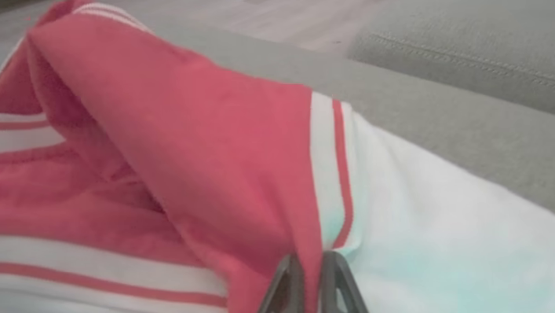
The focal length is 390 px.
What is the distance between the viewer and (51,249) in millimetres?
132

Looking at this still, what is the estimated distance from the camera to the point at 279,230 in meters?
0.102

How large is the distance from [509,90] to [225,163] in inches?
15.38

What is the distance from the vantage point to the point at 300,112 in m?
0.140

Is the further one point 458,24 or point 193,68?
point 458,24

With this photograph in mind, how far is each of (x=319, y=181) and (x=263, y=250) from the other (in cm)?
2.8

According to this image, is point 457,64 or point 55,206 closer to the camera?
point 55,206

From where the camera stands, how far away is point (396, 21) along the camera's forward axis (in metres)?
0.500

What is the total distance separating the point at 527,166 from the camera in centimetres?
18.9

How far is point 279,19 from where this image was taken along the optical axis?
1622mm

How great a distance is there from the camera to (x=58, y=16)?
0.580 feet

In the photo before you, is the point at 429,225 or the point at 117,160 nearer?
the point at 429,225

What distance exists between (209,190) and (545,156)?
183 mm

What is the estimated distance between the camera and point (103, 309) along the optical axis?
12.2 cm

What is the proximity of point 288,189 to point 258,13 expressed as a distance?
168.0 centimetres

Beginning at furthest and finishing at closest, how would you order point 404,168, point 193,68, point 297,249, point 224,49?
point 224,49 → point 193,68 → point 404,168 → point 297,249

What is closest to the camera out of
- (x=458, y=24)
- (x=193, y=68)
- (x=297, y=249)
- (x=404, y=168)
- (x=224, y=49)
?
(x=297, y=249)

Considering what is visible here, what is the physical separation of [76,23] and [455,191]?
0.144 meters

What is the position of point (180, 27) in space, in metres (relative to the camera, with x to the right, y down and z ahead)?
(-0.092, -0.121, 0.412)

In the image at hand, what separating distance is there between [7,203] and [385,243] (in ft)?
0.447

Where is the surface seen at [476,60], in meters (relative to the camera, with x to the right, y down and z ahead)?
(0.214, -0.103, 0.425)

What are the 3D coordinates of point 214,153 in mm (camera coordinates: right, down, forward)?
(-18, 0, 119)

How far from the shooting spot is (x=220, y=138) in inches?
4.89
